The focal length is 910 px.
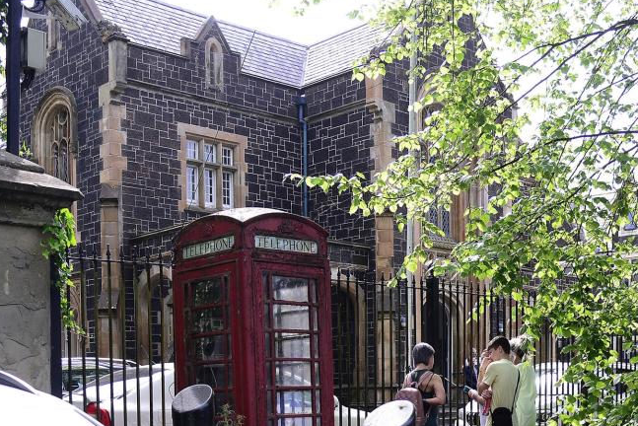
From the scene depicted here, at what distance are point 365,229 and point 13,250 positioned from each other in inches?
734

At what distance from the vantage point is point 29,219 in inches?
254

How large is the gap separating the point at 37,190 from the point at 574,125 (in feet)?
15.4

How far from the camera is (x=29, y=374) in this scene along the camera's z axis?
632cm

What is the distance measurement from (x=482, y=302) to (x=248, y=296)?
2.90m

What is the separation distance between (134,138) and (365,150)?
6565 millimetres

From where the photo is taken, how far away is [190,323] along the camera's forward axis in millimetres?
7359

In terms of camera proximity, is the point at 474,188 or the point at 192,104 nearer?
the point at 192,104

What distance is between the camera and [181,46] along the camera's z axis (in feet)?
76.5

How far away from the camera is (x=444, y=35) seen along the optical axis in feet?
29.9

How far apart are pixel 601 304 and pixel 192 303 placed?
3.67 metres

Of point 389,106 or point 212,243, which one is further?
point 389,106

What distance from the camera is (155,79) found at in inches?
889

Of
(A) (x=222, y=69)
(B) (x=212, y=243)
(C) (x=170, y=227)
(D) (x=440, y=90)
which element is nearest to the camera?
(B) (x=212, y=243)

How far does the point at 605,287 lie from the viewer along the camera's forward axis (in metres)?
8.10

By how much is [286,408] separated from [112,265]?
15.0m

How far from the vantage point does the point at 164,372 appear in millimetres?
8350

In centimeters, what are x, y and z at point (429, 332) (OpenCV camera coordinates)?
(124, 135, 1029)

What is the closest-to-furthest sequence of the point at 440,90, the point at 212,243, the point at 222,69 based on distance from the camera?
the point at 212,243, the point at 440,90, the point at 222,69

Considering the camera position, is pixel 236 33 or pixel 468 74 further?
pixel 236 33

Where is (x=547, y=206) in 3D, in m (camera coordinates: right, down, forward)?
(1.97, -0.05, 7.95)

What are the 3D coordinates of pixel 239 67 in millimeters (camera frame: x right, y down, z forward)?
(-2150, -3908, 24648)

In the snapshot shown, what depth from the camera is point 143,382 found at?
878 cm
